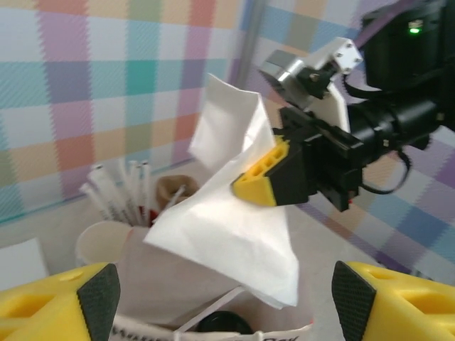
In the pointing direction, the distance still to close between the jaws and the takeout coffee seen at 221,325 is 7 inches.
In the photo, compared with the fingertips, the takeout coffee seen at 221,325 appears lower.
